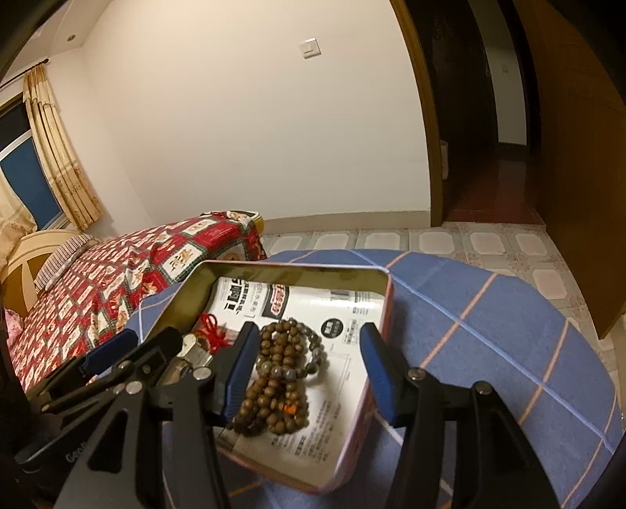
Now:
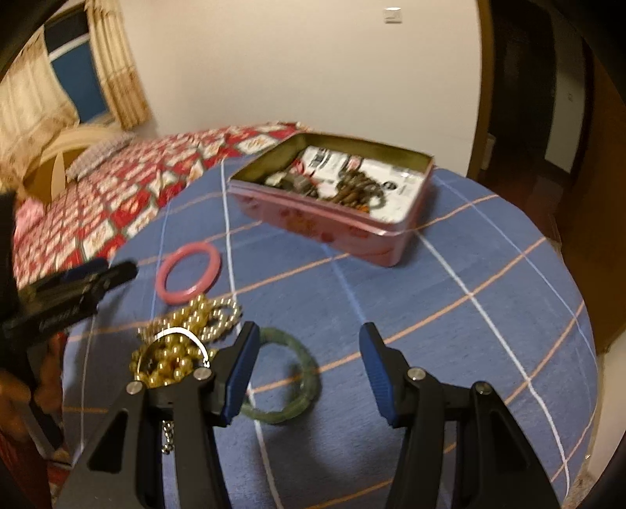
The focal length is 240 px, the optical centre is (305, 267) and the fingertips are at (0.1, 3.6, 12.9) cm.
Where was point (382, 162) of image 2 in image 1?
[317, 287]
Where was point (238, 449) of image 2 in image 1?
out of view
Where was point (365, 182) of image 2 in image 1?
[294, 341]
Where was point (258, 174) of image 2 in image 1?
[174, 325]
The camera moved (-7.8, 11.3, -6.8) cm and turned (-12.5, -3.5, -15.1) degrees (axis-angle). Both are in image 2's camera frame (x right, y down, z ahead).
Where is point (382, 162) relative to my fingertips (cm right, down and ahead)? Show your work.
In image 1: (317, 287)
Lens distortion: too large to triangulate
Depth ≈ 28.2 cm
Right of the camera ≈ 10.0 cm
Down from the camera ≈ -13.7 cm
Offset = (right, down, depth) - fingertips = (10.0, -13.7, 28.2) - (0.1, 3.6, 12.9) = (9.9, -17.3, 15.3) cm
If I closed now, would that point be between the fingertips? no
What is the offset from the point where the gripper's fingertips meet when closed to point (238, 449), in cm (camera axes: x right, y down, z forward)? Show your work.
In image 1: out of view, so can't triangulate
Depth ≈ 11.5 cm
Right of the camera ≈ -4.2 cm
Down from the camera ≈ 11.5 cm
Offset = (right, down, depth) - fingertips = (-4.2, 11.5, 11.5) - (0.1, 3.6, 12.9) = (-4.3, 7.9, -1.4) cm
If I closed now, would that point be between the fingertips? no
